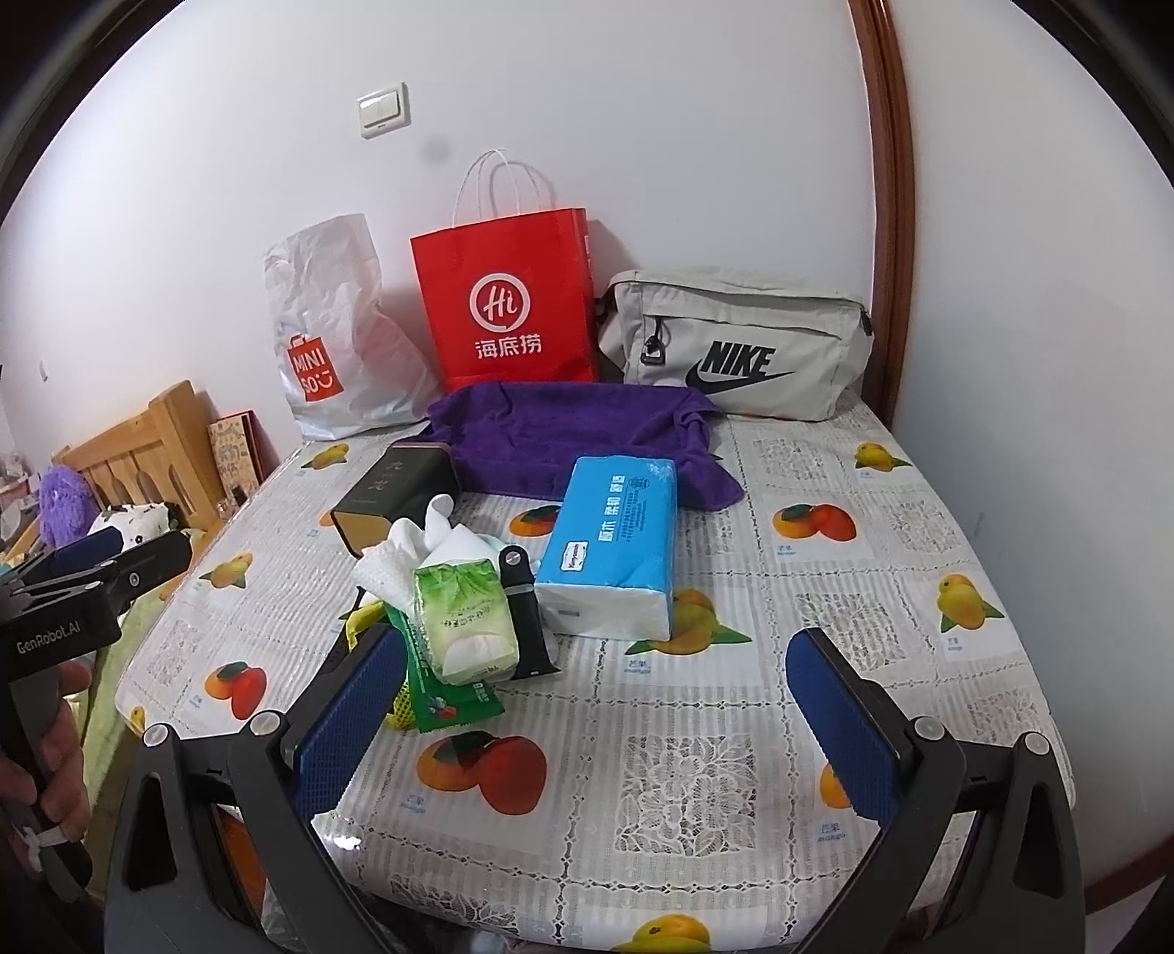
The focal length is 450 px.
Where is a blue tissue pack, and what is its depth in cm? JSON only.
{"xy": [605, 574], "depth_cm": 28.9}
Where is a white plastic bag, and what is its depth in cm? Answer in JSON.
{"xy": [352, 372], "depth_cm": 54.0}
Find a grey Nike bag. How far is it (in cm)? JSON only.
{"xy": [764, 346], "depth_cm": 51.7}
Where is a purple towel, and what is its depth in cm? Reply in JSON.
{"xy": [515, 439], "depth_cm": 55.3}
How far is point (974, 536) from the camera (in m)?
0.467
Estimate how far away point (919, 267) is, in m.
0.512
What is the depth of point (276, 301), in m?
0.466
